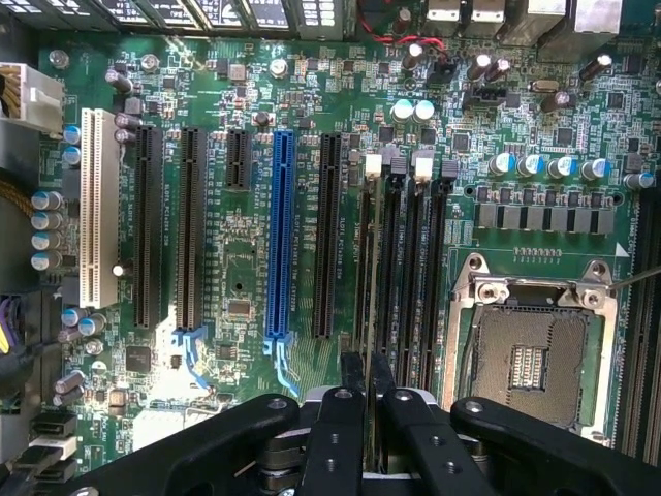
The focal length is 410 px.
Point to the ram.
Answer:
(372, 295)

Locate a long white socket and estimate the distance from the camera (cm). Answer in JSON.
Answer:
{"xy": [96, 207], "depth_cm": 17.2}

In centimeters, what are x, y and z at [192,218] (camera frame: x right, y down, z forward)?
(-6.0, -1.5, 17.7)

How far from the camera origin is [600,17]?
0.15m

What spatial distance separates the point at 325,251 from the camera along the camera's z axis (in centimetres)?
18.0

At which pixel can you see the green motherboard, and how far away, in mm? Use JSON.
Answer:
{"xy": [243, 264], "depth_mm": 187}

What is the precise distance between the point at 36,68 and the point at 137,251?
96 millimetres

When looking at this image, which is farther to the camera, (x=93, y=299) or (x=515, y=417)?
(x=93, y=299)

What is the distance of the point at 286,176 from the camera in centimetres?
17.5

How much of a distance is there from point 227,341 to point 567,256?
16.0 cm

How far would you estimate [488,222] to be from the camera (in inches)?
7.04

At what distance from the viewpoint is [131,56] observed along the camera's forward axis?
0.18 metres

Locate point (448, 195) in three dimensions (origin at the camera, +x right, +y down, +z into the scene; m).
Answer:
(0.053, -0.026, 0.182)

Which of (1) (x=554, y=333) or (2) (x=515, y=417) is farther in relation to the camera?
(1) (x=554, y=333)

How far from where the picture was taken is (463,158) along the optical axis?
0.592ft

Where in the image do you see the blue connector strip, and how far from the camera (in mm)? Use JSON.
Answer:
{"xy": [277, 238], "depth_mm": 177}

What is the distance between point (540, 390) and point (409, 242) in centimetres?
9.2

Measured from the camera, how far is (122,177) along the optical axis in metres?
0.18

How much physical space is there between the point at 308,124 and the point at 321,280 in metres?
0.07

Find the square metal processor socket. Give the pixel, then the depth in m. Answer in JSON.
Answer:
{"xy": [532, 357], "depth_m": 0.185}

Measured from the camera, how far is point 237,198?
185mm
